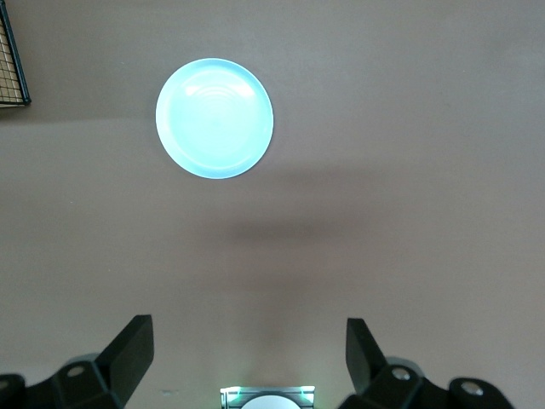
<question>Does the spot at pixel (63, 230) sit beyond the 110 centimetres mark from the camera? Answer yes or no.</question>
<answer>no</answer>
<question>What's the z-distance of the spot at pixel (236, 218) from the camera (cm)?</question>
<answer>58.2</answer>
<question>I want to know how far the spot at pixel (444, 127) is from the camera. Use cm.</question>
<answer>54.6</answer>
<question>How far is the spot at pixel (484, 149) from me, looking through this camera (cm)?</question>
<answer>55.6</answer>
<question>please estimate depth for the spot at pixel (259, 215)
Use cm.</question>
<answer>58.2</answer>
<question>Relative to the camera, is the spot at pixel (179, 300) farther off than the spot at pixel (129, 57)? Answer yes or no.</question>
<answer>yes</answer>
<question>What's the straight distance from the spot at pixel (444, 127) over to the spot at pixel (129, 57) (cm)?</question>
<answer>52.2</answer>
